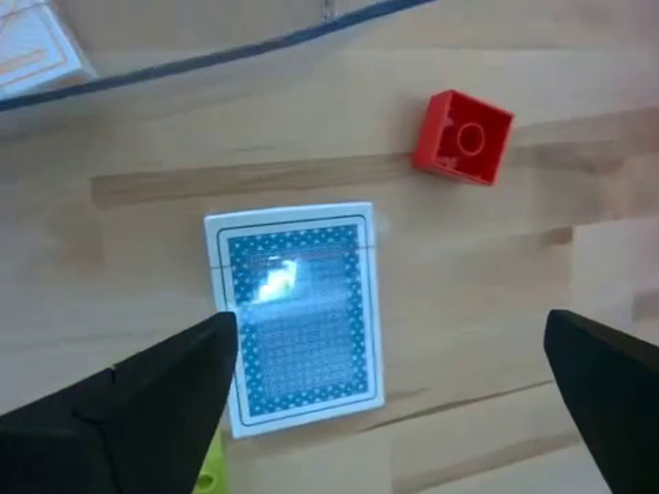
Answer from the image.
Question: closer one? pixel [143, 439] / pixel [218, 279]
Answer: Should be pixel [143, 439].

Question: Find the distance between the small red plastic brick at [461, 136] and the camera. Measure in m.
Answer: It's about 0.188m away.

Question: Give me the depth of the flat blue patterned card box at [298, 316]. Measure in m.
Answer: I'd estimate 0.180m.

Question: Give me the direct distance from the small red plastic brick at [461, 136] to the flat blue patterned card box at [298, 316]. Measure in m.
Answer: It's about 0.102m.

